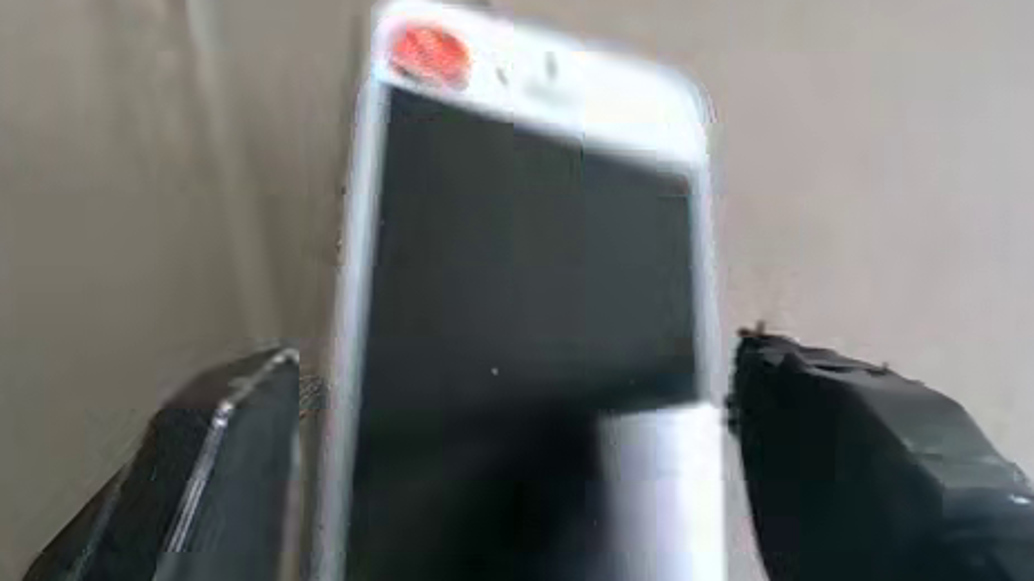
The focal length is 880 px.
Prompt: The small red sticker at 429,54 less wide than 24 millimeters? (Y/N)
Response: Y.

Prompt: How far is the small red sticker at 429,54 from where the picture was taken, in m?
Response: 0.125 meters.

